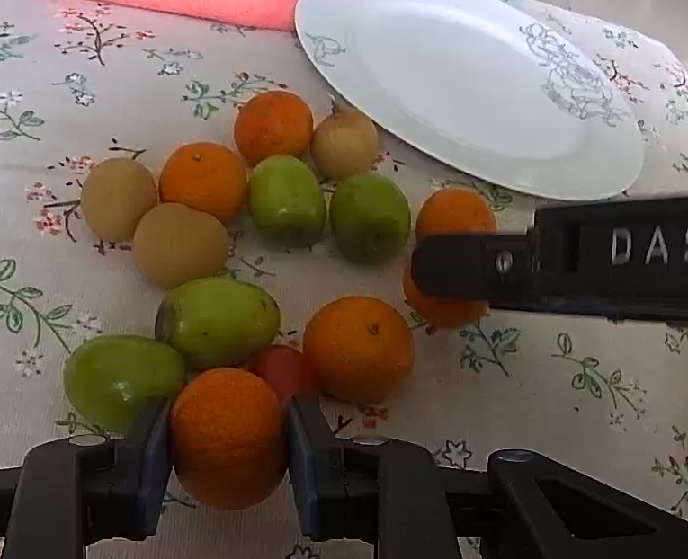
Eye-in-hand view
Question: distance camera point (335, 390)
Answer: The camera sees point (335, 390) at a depth of 200 millimeters.

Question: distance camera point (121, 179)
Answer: The camera sees point (121, 179) at a depth of 215 millimeters.

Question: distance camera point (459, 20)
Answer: The camera sees point (459, 20) at a depth of 399 millimeters.

